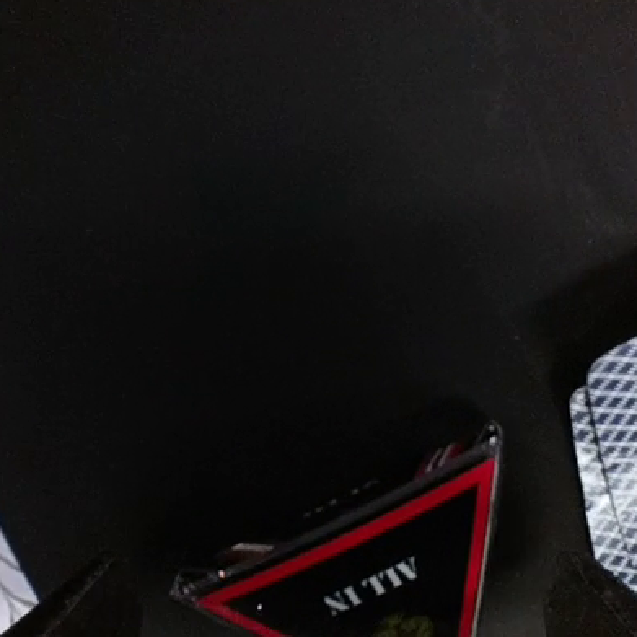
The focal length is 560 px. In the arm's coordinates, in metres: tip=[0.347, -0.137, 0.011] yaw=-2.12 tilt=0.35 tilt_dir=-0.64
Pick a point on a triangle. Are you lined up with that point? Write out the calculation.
Triangle: pixel (377, 603)
Going straight down, the gripper lands at: (344, 588)
Offset right in the picture ~ 0.005 m
Offset up in the picture ~ -0.001 m
Picture right, in the arm's axes = (cos(yaw), sin(yaw)) = (cos(-2.12), sin(-2.12)) = (-0.522, -0.853)
Picture up, in the arm's axes = (-sin(yaw), cos(yaw)) = (0.853, -0.522)
Move = offset right * picture right + offset up * picture up = 0.005 * (-0.522, -0.853) + (-0.001) * (0.853, -0.522) = (-0.003, -0.004) m
New position = tip + move = (0.347, -0.137) + (-0.003, -0.004) = (0.344, -0.141) m
Distance to move = sqrt((-0.003)**2 + (-0.004)**2) = 0.005 m
Lined up (within 0.02 m)? 0.005 < 0.02, so yes
